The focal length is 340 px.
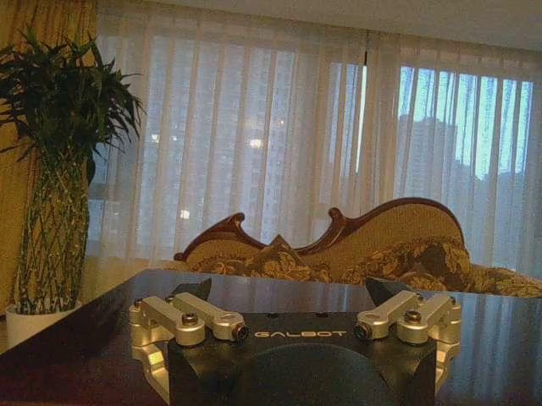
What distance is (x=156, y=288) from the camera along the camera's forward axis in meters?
0.563

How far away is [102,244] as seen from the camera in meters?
2.397

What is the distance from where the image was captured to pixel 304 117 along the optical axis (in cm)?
250.6

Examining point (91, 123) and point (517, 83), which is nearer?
point (91, 123)

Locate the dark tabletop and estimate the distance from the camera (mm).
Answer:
[279, 298], 564 mm

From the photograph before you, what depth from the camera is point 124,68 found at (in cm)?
238.0

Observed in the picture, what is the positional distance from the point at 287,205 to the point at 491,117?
5.804ft

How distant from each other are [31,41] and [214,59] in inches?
45.28

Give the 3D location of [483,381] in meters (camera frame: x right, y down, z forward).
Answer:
(0.211, 0.176, 0.334)

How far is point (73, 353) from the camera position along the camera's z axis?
31.7cm

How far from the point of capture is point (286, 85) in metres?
2.490

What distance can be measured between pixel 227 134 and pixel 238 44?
67.2cm

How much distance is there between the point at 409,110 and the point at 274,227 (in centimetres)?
139.2

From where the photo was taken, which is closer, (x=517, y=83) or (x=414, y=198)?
(x=414, y=198)

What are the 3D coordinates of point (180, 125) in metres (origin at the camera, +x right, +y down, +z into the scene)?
(-0.681, -0.597, 2.434)

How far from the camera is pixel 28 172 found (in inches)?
87.31

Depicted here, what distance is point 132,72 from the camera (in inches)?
93.49

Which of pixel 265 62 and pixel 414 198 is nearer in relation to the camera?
pixel 414 198
